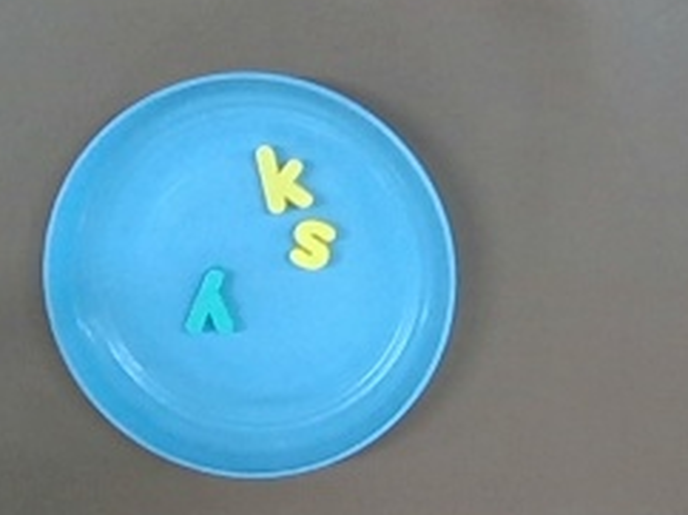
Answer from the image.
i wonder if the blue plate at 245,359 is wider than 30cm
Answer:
Nope.
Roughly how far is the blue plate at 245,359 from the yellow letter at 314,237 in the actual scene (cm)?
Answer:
Close to 7.2cm.
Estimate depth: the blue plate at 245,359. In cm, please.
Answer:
It's 55.5cm away.
